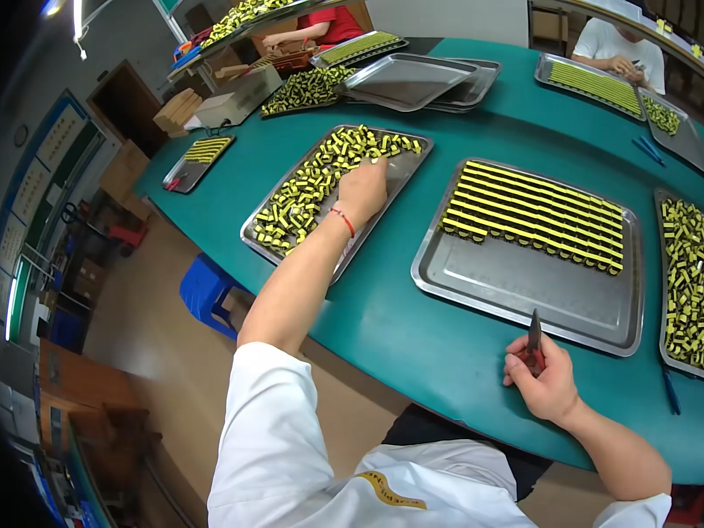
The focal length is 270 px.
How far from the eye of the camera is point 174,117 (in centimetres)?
107.9

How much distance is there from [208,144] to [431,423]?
1192mm

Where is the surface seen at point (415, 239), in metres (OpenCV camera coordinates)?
(0.105, -0.040, 0.438)

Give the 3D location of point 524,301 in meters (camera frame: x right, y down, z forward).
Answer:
(0.243, 0.055, 0.325)

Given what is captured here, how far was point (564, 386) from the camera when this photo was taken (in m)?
0.208

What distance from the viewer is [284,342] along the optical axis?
30.5 centimetres

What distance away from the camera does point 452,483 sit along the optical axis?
0.939 ft

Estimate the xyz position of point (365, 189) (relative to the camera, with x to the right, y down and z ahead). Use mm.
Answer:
(19, -117, 415)

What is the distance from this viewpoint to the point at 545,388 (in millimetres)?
216

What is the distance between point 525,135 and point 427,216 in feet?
1.257

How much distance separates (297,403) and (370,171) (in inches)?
14.07

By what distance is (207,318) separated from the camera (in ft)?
3.405

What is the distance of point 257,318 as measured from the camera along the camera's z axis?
0.996ft

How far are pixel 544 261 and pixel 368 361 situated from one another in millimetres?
310

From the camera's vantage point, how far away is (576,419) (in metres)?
0.189

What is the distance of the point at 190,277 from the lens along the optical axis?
1135 mm

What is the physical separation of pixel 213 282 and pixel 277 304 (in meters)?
0.903
